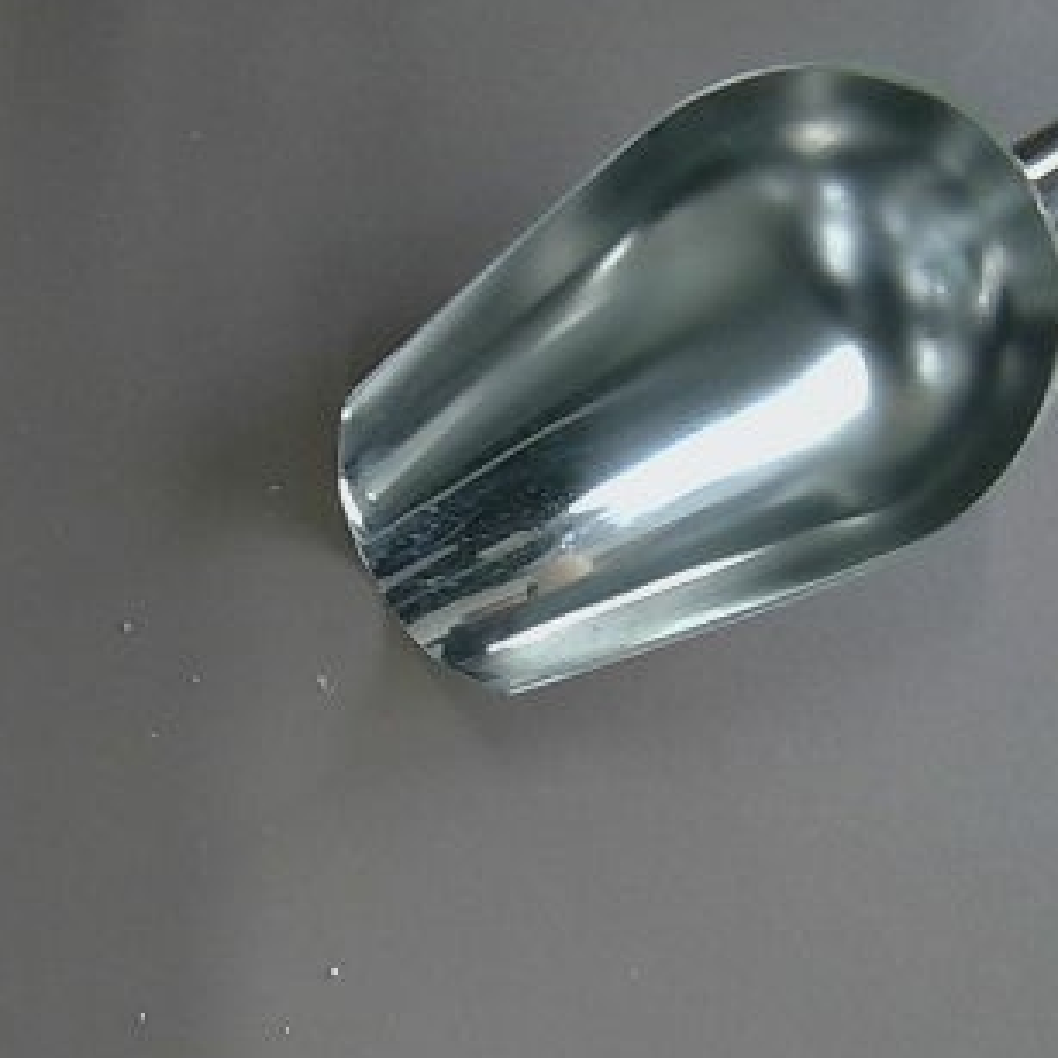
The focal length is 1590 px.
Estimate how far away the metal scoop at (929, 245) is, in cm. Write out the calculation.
Actual span ≈ 8.1 cm
Opposite edges: (780, 69), (1050, 387)
Apparent span = sqrt((1050 - 780)^2 + (387 - 69)^2) = 417 px
Depth = focal length * actual span / apparent span = 1590 * 8.1 / 417 = 30.9 cm
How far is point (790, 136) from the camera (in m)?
0.314
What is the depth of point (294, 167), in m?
0.341
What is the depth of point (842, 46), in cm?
34.2
